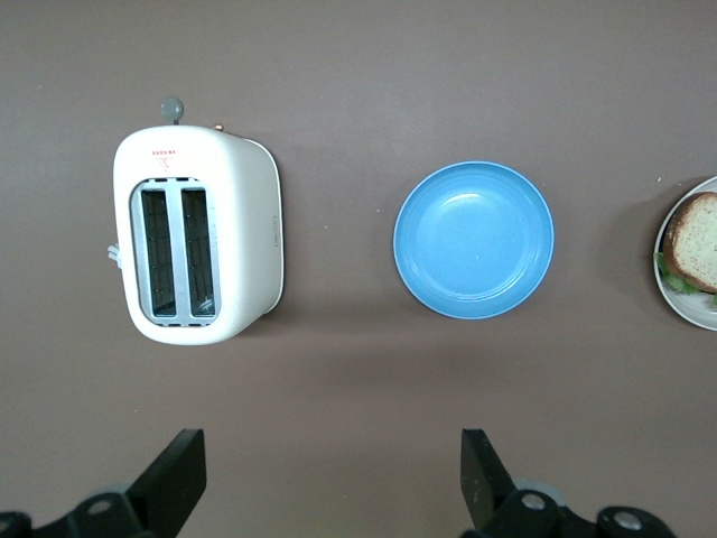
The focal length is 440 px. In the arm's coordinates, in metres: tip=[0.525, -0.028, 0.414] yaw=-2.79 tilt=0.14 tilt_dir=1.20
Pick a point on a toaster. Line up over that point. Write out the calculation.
Toaster: at (198, 233)
Going straight down, the gripper lands at: (384, 257)
Error right in the picture ~ -0.185 m
Error up in the picture ~ 0.050 m
Picture right, in the arm's axes = (cos(yaw), sin(yaw)) = (cos(-2.79), sin(-2.79)) = (-0.939, -0.344)
Picture up, in the arm's axes = (-sin(yaw), cos(yaw)) = (0.344, -0.939)
Move = error right * picture right + error up * picture up = -0.185 * (-0.939, -0.344) + 0.050 * (0.344, -0.939) = (0.191, 0.017) m
Target = tip + move = (0.525, -0.028) + (0.191, 0.017) = (0.716, -0.011) m
Length of the move = sqrt(0.191**2 + 0.017**2) = 0.192 m
Lined up already (within 0.02 m)? 0.192 >= 0.02, so no
